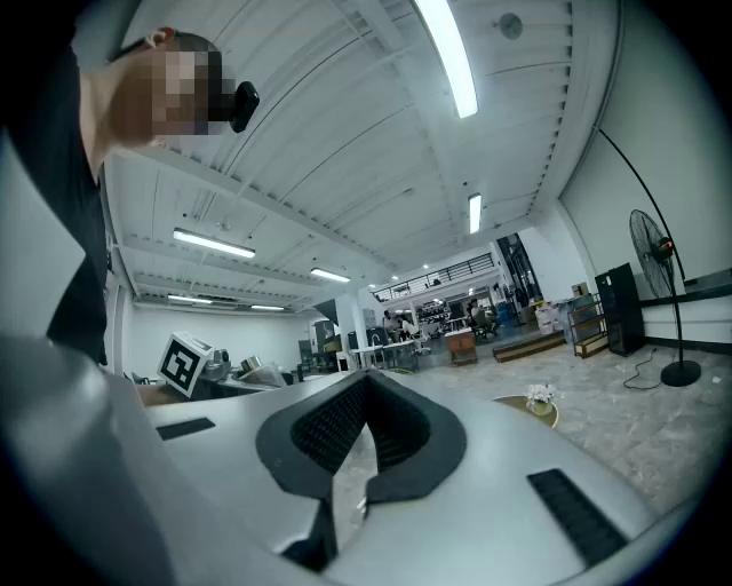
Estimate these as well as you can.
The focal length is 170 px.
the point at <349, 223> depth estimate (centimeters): 281.2
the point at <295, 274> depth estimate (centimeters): 431.6
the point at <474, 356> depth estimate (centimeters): 356.2
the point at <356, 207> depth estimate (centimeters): 245.7
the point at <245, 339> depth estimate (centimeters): 497.2
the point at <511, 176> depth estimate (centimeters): 204.7
